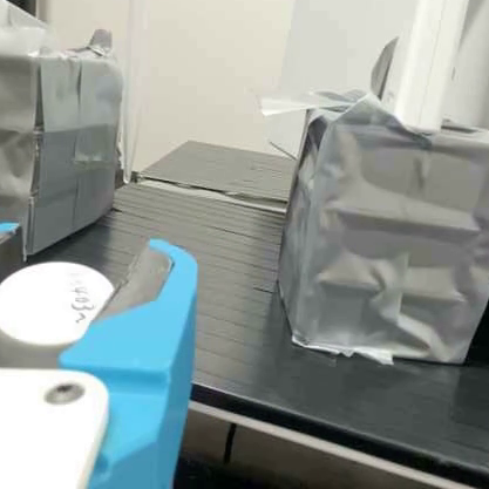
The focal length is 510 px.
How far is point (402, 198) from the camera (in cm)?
23.1
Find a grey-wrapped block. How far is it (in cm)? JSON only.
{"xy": [403, 216], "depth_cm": 23.3}
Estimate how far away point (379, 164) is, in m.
0.226
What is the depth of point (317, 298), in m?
0.245
